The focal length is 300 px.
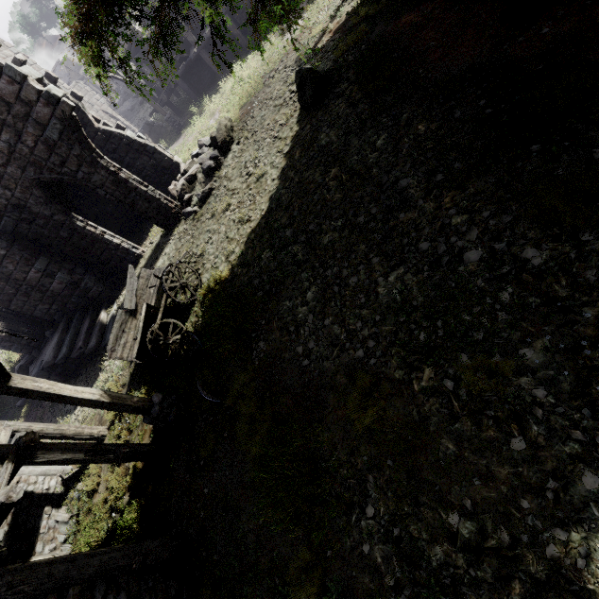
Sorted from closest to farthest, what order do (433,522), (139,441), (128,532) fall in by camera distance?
1. (433,522)
2. (128,532)
3. (139,441)

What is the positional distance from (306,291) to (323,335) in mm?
1198

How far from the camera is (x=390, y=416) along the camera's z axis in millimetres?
4445

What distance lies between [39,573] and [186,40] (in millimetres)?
26796

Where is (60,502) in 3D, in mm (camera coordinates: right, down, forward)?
(-7462, 6338, 9489)

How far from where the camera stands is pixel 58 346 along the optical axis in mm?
12739

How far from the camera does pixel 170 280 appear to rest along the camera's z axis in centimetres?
922

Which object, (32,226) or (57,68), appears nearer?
(32,226)

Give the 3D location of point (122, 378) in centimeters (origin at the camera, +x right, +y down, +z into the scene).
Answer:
(-611, 272, 1046)

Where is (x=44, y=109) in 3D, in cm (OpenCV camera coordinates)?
(-787, -589, 938)

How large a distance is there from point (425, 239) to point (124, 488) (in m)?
9.52

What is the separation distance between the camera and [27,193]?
36.1ft

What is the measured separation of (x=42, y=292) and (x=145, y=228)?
16.5 feet

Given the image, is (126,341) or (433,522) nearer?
(433,522)

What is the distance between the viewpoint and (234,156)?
12124 millimetres

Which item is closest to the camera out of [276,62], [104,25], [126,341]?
[104,25]

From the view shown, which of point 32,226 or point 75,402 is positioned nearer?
point 75,402

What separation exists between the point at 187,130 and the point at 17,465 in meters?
19.2

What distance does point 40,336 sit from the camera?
586 inches

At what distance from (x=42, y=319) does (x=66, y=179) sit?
267 inches

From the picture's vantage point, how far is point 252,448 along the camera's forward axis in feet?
18.2

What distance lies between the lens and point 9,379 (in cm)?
556

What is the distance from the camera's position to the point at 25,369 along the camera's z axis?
1572cm
